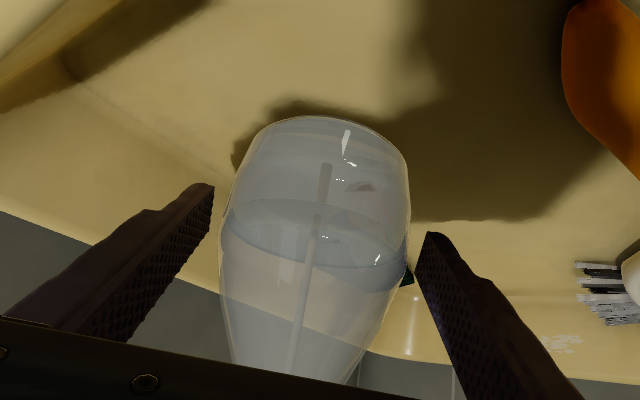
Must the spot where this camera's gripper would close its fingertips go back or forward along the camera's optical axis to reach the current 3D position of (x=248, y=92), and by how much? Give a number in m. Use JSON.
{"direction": "back", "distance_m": 0.026}

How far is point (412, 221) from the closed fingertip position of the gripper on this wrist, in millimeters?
89

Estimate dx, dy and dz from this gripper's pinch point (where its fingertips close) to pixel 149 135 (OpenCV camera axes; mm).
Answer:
(-87, -49, 11)

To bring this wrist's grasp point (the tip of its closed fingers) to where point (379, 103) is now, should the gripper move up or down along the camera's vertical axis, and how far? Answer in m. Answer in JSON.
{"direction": "up", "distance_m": 0.055}

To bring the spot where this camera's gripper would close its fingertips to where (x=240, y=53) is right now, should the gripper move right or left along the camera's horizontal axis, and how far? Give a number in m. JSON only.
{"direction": "left", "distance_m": 0.029}

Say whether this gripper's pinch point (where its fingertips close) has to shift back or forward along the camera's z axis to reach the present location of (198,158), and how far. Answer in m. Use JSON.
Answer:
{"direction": "forward", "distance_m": 0.032}

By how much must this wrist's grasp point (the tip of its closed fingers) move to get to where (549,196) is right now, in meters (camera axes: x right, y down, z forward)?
(0.119, -0.017, 0.008)

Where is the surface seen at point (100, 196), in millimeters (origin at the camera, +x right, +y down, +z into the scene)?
(-109, -2, 208)

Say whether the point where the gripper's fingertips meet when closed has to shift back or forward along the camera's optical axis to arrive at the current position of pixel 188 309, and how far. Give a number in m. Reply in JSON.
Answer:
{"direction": "forward", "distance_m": 0.135}

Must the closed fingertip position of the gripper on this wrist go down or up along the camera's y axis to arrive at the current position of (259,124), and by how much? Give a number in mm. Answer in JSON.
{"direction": "up", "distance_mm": 51}

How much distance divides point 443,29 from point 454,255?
0.303 ft

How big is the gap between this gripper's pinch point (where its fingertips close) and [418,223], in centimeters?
9.3

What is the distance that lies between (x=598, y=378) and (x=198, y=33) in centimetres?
37.2

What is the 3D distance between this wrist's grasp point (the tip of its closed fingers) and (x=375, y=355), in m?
0.351

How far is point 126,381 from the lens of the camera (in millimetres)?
66

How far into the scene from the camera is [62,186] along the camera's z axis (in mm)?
196

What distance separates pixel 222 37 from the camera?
15.5 centimetres

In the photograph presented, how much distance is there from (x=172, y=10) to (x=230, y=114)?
2.30 inches

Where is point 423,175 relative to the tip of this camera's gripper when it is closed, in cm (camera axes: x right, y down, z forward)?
(5.5, -2.8, 1.1)

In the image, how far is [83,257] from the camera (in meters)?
0.117
